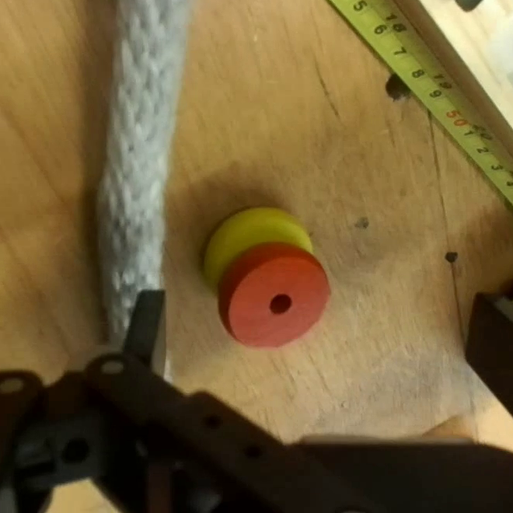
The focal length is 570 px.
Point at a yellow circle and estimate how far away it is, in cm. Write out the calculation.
Pixel: (257, 226)
Edges: (203, 260), (299, 223)
Size in the image = √((299 - 203)² + (260 - 223)²) = 103 px
True size ≈ 3.1 cm
Distance = focal length · true size / size in the image = 570 · 3.1 / 103 = 17.2 cm
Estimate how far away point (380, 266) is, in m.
0.210
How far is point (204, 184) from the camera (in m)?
0.174
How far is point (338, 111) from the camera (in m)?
0.178
